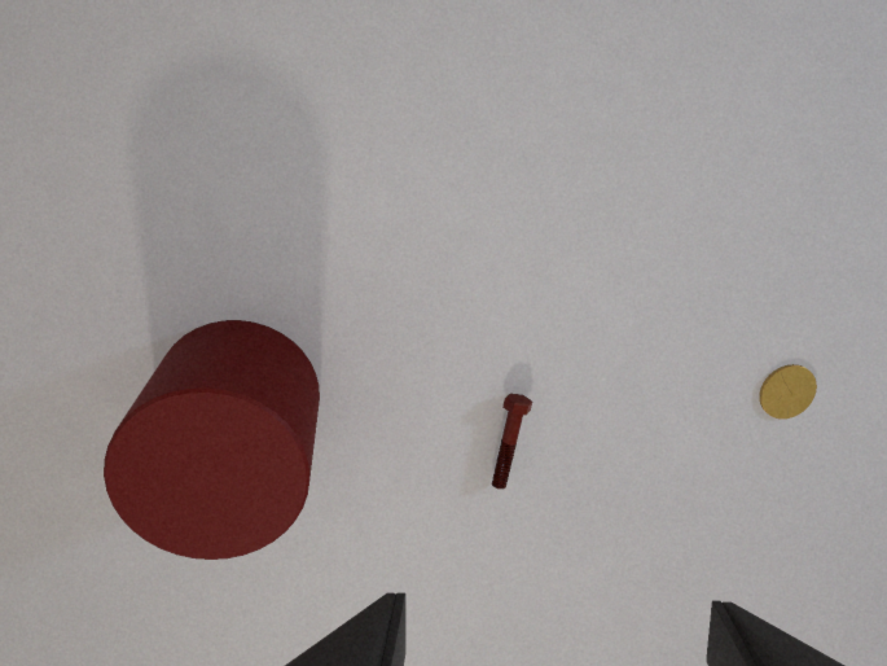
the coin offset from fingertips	right by 0.103 m / up by 0.014 m / forward by 0.136 m
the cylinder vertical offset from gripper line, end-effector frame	up by 0.024 m
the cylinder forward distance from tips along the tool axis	0.046 m
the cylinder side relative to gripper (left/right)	left
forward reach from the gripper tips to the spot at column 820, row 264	0.131 m
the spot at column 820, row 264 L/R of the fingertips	right
